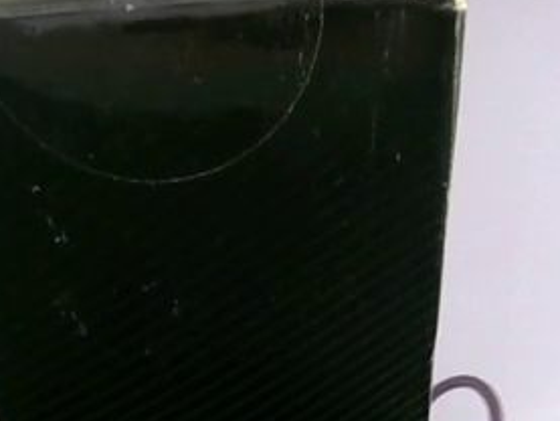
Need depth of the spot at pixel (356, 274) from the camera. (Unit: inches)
3.2 in.
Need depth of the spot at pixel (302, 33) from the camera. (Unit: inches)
2.8 in.
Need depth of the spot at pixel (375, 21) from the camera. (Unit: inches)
2.8 in.
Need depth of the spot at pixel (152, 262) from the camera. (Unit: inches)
3.2 in.
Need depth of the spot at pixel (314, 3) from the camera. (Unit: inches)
2.8 in.
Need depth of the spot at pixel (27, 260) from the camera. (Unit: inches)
3.1 in.
